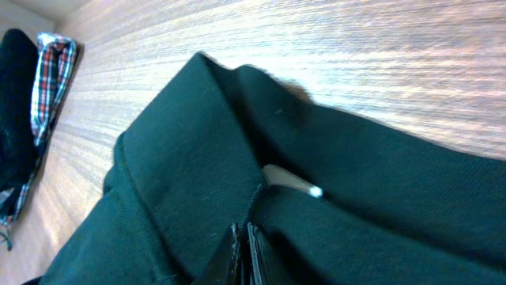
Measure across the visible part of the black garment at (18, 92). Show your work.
Actual span ≈ 31.2 cm
Edge pixels: (18, 30), (18, 191)
Apparent span = 191 − 30 = 161 px
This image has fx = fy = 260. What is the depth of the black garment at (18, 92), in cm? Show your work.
Depth = focal length × actual span / apparent span = 260 × 31.2 / 161 = 50.4 cm
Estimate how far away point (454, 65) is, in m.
0.092
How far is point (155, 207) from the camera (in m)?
0.121
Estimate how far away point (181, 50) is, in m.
0.221
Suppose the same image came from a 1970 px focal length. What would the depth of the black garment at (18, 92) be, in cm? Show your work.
Depth = focal length × actual span / apparent span = 1970 × 31.2 / 161 = 381.8 cm
